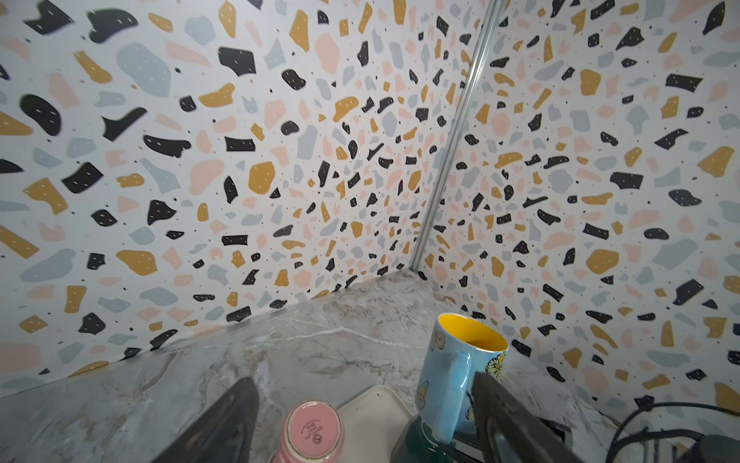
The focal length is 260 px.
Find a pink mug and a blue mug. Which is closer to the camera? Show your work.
Pink mug: at (312, 436), depth ~ 34.2 cm
Blue mug: at (468, 348), depth ~ 27.7 cm
Depths: 27.7 < 34.2
Closer to the camera: blue mug
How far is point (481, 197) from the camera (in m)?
0.86
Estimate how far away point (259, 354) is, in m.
0.57
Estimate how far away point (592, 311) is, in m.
0.68
